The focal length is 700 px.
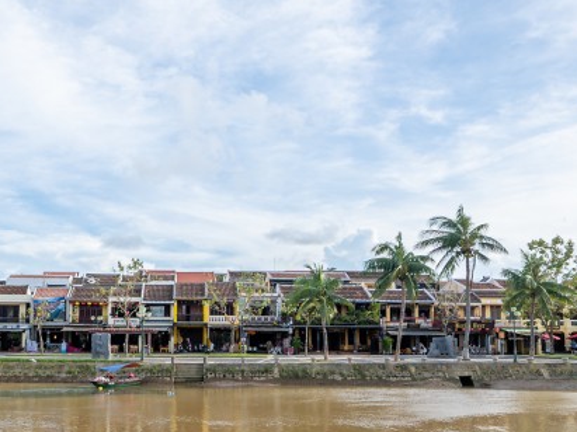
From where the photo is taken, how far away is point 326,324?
6109 cm

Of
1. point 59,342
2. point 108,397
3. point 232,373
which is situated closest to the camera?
point 108,397

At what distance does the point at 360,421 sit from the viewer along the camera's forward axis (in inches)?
1055

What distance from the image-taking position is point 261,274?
6792cm

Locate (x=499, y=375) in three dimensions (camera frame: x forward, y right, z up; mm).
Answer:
(46800, 12910, -10115)

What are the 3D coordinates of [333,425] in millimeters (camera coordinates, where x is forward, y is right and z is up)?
(25549, 1489, -7540)

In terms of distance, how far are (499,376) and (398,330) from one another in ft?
55.8

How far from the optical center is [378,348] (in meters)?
65.9

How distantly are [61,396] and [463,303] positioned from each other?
4116 centimetres

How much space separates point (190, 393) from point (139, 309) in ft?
81.5

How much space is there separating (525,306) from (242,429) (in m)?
38.8

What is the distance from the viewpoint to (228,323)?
211ft

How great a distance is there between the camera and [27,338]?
6103 cm

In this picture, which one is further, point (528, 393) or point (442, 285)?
point (442, 285)

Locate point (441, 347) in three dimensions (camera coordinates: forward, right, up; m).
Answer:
(59.16, 11.96, -10.69)

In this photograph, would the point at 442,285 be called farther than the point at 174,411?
Yes

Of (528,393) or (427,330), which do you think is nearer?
(528,393)

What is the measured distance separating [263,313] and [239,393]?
26.2 m

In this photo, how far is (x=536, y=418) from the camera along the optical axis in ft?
95.7

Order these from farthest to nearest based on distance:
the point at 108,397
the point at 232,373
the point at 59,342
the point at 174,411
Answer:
the point at 59,342 → the point at 232,373 → the point at 108,397 → the point at 174,411

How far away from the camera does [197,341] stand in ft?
213

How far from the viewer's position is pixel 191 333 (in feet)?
213

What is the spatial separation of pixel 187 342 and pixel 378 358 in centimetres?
1826
